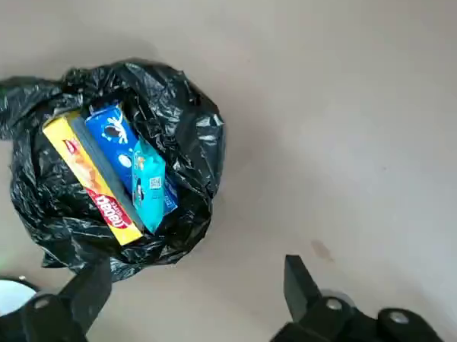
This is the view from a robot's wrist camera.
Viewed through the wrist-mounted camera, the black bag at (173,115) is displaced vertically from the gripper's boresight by 8.2 cm up.
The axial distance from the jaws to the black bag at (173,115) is 21.0 cm.
